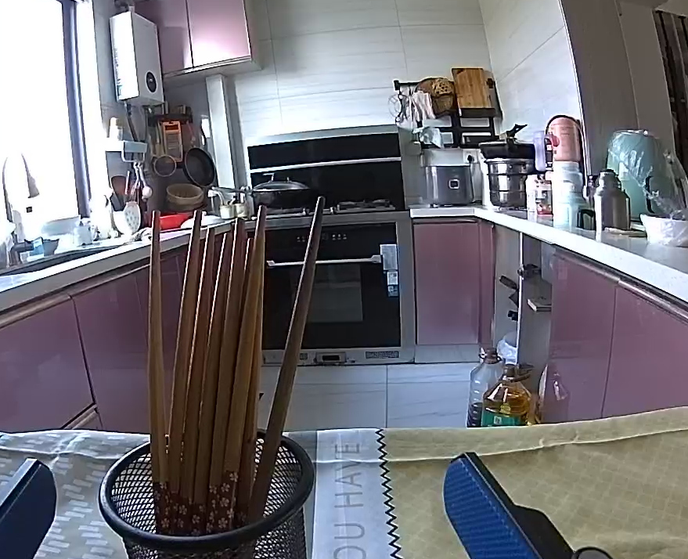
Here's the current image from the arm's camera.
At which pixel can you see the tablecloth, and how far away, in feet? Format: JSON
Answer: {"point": [597, 493], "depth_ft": 0.9}
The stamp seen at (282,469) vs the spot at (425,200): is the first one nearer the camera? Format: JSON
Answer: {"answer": null}
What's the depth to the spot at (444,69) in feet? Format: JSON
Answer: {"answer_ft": 9.0}
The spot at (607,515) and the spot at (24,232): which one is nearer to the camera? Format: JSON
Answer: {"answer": "spot at (607,515)"}
